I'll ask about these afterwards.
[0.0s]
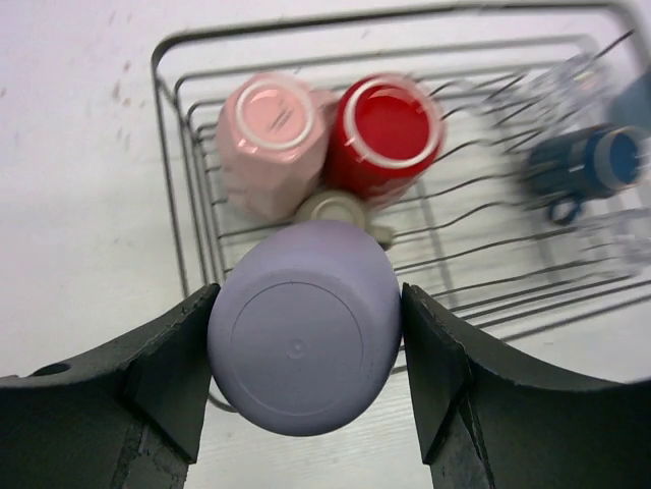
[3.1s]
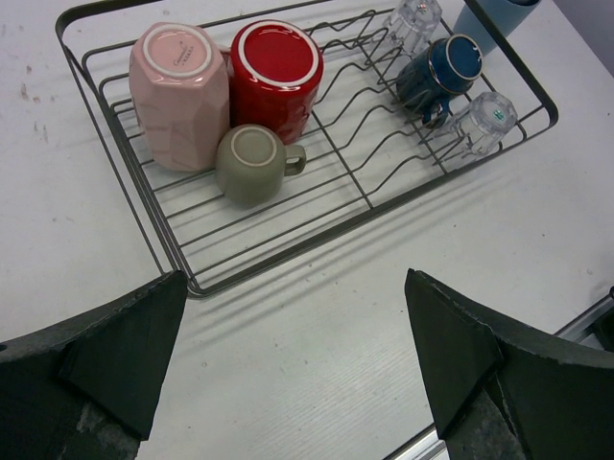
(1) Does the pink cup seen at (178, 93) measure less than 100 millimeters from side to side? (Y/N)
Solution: Y.
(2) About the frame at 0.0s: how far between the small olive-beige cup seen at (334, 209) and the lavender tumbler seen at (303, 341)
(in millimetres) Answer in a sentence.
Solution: As the crow flies, the small olive-beige cup seen at (334, 209) to the lavender tumbler seen at (303, 341) is 195 millimeters.
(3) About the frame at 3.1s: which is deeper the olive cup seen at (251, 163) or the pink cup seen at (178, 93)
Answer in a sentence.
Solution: Checking the olive cup seen at (251, 163) against the pink cup seen at (178, 93), the farther from the camera turns out to be the olive cup.
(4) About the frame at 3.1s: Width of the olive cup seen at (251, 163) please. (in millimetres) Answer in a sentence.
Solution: The width of the olive cup seen at (251, 163) is 62 millimeters.
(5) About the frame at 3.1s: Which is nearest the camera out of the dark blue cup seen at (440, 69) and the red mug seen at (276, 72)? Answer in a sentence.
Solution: When the dark blue cup seen at (440, 69) and the red mug seen at (276, 72) are compared by distance to the camera, the closer is the red mug.
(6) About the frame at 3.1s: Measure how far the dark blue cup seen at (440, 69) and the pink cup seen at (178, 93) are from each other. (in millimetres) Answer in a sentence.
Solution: The vector from the dark blue cup seen at (440, 69) to the pink cup seen at (178, 93) has a length of 269 millimeters.
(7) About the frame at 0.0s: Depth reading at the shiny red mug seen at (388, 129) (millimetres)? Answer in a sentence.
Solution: The shiny red mug seen at (388, 129) is at a depth of 286 millimeters.
